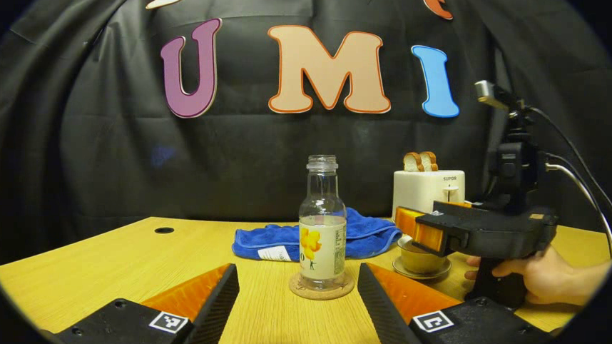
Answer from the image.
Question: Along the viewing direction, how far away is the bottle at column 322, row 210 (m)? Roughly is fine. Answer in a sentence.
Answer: Looking through the camera, the bottle at column 322, row 210 is about 0.26 metres away.

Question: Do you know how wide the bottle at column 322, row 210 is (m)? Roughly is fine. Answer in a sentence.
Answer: From the image, the width of the bottle at column 322, row 210 is estimated at 0.05 metres.

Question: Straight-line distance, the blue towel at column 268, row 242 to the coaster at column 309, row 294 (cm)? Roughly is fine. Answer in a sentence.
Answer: The actual distance between the blue towel at column 268, row 242 and the coaster at column 309, row 294 is close to 18 centimetres.

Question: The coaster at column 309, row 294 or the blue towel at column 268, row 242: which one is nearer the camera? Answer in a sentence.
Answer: Looking at the coaster at column 309, row 294 and the blue towel at column 268, row 242, what sits nearer the lens is the coaster.

